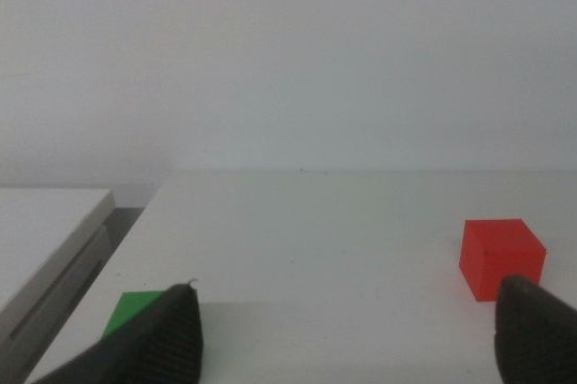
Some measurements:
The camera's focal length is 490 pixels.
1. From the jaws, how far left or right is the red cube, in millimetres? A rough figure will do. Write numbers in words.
right: one hundred thirty-six millimetres
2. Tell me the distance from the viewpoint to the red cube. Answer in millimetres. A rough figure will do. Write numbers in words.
four hundred one millimetres
